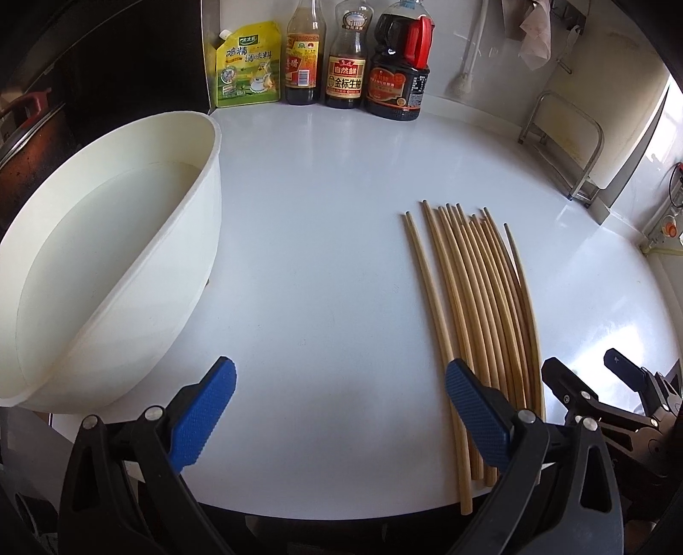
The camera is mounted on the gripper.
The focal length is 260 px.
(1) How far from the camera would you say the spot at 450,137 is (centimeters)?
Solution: 35.8 centimeters
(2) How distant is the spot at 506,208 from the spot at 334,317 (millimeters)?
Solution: 255 millimeters
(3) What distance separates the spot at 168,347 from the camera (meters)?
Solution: 0.128 meters
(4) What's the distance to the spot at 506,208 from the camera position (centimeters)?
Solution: 26.3 centimeters
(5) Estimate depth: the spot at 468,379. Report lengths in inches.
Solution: 3.5 inches
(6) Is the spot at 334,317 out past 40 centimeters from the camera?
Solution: No
